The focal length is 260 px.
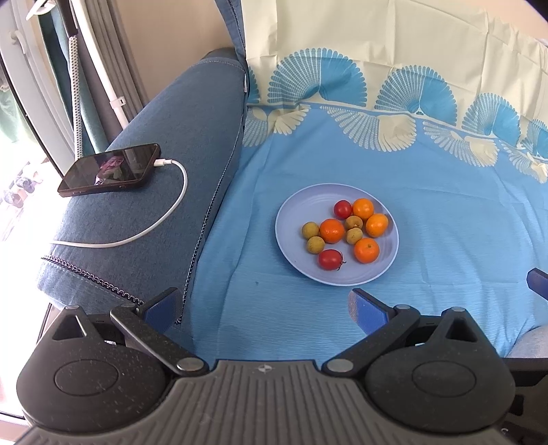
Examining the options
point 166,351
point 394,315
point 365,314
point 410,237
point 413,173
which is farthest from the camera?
point 413,173

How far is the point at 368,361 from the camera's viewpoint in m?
0.061

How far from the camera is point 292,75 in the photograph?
53.8 centimetres

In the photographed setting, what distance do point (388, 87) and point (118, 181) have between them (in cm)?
63.8

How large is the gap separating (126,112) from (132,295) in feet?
2.311

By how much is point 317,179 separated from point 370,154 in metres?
0.149

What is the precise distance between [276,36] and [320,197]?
423mm

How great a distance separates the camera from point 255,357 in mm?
291

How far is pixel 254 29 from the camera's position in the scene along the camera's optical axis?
490 mm

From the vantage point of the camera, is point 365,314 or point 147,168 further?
point 147,168

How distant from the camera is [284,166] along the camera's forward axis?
1.616 ft

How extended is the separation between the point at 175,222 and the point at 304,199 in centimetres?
21.9

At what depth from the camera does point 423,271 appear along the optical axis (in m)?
0.340

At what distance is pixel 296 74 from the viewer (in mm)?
538

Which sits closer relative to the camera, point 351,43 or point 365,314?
point 365,314

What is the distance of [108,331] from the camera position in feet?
0.268

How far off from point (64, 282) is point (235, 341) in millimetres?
217

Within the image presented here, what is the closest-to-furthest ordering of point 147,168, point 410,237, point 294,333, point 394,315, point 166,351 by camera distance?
1. point 166,351
2. point 394,315
3. point 147,168
4. point 294,333
5. point 410,237

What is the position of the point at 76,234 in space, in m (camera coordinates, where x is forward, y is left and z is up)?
(0.226, 0.213, -0.006)

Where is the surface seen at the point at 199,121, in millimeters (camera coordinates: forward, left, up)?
(397, 115, 183)

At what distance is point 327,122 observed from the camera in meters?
0.533

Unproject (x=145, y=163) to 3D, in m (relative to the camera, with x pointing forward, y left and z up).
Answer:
(0.276, 0.148, 0.079)

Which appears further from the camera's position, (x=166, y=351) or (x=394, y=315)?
(x=394, y=315)
